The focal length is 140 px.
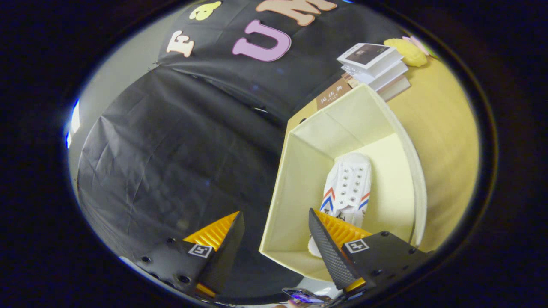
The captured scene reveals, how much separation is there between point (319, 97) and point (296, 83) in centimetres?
30.8

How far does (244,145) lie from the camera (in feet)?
2.779

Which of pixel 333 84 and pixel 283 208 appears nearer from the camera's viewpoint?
pixel 283 208

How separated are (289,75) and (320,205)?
882 mm

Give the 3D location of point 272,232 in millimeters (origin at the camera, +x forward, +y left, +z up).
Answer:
(205, 9, -139)

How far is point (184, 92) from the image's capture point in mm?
733

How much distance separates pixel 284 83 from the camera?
2.687 feet

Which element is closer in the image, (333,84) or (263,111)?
(333,84)

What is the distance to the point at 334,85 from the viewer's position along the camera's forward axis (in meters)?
0.516

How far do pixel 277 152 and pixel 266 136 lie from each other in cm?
14.4

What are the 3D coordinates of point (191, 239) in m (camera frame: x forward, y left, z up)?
(0.077, 0.068, -0.072)

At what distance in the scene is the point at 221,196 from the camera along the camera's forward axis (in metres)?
0.663

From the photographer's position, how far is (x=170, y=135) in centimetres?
61.1

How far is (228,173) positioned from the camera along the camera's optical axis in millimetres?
732

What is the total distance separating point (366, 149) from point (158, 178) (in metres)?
0.842

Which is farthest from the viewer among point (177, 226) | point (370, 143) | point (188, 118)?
point (188, 118)

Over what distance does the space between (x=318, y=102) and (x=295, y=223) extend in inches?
23.71

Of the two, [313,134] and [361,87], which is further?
[313,134]

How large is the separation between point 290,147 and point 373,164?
0.612ft

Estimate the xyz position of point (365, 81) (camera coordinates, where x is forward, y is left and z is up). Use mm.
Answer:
(283, -254, 258)

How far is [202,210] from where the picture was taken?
0.583 m

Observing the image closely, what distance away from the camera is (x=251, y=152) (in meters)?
0.856

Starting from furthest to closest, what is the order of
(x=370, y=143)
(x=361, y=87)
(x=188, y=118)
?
(x=188, y=118), (x=370, y=143), (x=361, y=87)
